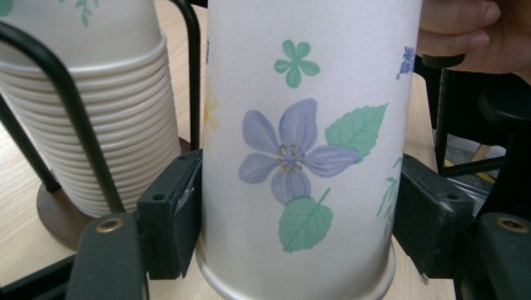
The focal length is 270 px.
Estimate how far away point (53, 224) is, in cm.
15.9
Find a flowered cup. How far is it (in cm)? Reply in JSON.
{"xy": [311, 61], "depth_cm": 4.8}
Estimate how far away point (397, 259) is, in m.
0.191
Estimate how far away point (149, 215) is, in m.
0.061
